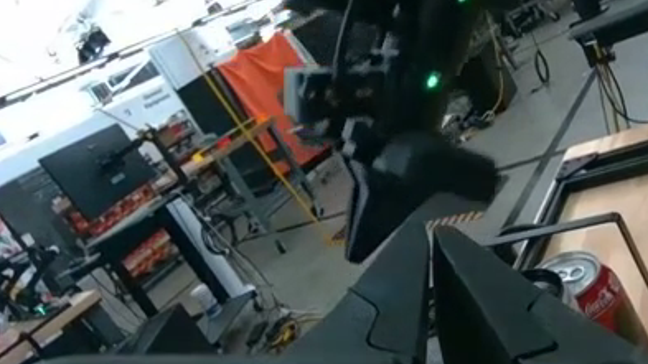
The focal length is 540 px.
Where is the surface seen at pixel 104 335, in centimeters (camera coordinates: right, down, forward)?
(-107.8, 75.8, 281.7)

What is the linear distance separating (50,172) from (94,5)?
2264 millimetres

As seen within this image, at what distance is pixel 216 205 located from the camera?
498.2cm

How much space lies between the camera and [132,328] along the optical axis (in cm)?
314.2

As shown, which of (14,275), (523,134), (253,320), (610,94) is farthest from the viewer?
(523,134)

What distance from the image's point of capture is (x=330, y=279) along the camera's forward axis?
3441mm

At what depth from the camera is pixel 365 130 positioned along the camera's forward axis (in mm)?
355

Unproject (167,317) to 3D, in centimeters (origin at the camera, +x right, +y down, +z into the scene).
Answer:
(-72.0, 62.7, 261.5)

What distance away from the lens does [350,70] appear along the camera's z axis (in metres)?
0.340

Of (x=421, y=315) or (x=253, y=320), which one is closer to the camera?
(x=421, y=315)

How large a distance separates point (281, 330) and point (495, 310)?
322.2 cm

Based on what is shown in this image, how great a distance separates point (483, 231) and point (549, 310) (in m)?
2.966

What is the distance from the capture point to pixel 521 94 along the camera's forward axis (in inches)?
186.73

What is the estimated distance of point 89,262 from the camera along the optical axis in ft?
10.843

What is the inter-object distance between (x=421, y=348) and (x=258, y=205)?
16.323ft

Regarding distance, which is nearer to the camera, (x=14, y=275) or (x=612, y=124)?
(x=612, y=124)

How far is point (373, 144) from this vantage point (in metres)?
0.354

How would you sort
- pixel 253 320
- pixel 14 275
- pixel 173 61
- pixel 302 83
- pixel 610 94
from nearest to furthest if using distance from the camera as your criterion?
pixel 302 83
pixel 610 94
pixel 14 275
pixel 253 320
pixel 173 61

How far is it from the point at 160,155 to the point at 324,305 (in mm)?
1483

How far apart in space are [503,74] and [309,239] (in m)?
2.492

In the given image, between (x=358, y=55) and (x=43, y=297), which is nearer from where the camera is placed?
(x=358, y=55)

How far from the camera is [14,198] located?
374.0 cm

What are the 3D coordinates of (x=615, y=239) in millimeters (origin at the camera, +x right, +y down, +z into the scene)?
(362, 72, 631)
